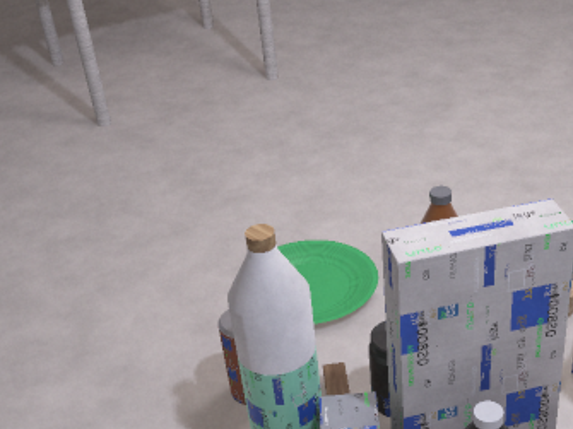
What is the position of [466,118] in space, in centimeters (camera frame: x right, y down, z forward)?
(35.5, -19.0, 174.8)

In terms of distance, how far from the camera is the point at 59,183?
5.518 feet

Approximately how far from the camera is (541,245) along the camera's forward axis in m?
0.863

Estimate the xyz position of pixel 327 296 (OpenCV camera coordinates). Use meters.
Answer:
(0.061, 0.121, 1.306)

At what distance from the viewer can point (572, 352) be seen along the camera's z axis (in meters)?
1.152

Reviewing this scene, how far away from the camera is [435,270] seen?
85.4 cm

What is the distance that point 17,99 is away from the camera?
2.018 m

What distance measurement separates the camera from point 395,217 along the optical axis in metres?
1.473

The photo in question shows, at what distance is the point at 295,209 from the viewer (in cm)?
152.7

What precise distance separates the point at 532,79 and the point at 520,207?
41.33 inches

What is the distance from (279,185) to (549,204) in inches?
29.75

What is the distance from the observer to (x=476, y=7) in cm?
225.3

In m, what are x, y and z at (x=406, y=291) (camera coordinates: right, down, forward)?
(0.117, 0.075, 0.860)

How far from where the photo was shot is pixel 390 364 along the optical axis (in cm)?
96.8
